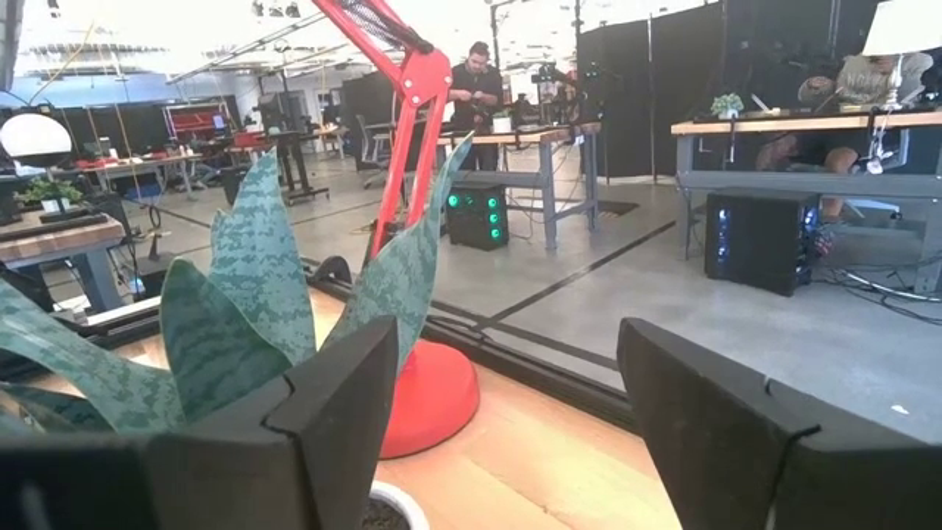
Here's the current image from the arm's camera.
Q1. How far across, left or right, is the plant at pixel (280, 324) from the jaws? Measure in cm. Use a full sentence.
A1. Compared with the fingertips, the plant at pixel (280, 324) sits off to the side by 8.7 cm to the left.

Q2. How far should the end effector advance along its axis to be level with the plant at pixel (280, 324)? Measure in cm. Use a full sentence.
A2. The approach depth from the fingertips to the plant at pixel (280, 324) is about 7.6 cm.

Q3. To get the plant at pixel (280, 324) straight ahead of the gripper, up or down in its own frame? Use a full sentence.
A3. In the gripper frame, pointing straight at the plant at pixel (280, 324) requires the gripper to move down.

